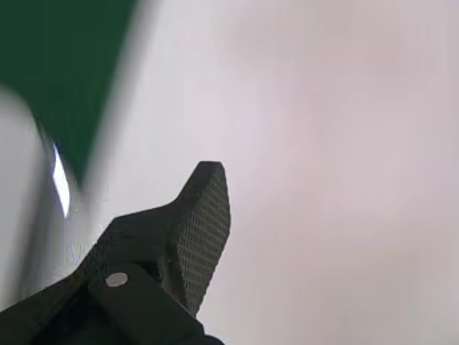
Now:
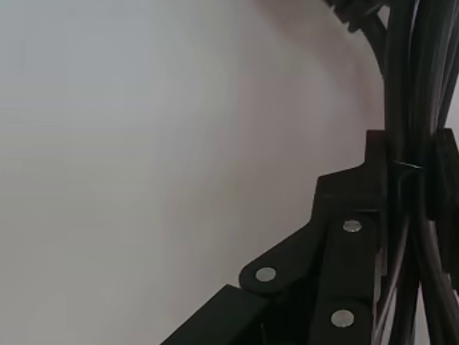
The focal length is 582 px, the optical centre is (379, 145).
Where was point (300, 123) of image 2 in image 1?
out of view
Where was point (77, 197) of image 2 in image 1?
out of view
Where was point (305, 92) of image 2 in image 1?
out of view
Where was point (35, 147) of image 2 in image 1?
out of view
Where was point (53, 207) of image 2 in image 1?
out of view
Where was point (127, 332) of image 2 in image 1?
out of view
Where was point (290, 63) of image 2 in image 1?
out of view
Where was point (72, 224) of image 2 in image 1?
out of view
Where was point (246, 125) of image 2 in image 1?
out of view
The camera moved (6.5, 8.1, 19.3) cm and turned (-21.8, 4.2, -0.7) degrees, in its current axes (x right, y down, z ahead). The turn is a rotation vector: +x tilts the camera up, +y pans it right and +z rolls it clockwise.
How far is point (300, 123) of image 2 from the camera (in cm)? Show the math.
In image 1: out of view, so can't triangulate
Depth ≈ 19.7 cm
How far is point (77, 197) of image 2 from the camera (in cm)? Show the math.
In image 1: out of view, so can't triangulate
Depth ≈ 17.6 cm
